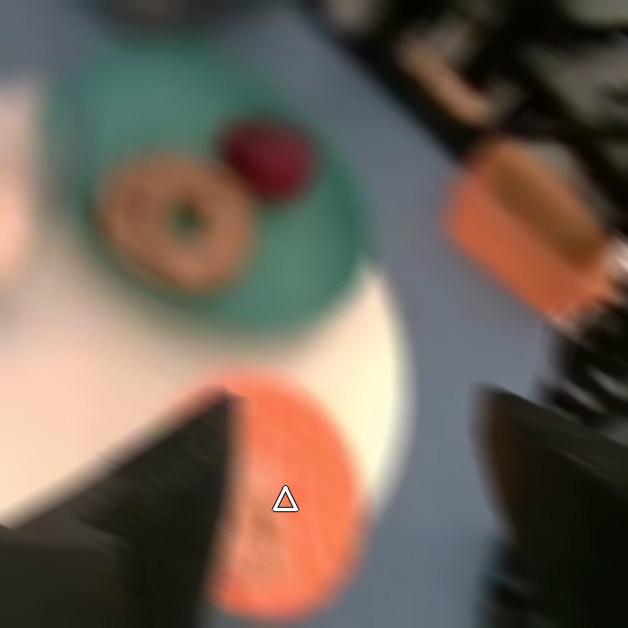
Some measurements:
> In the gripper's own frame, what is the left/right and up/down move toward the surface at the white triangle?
left: 0.8 inches; down: 5.4 inches
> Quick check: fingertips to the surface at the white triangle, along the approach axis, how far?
6.1 inches
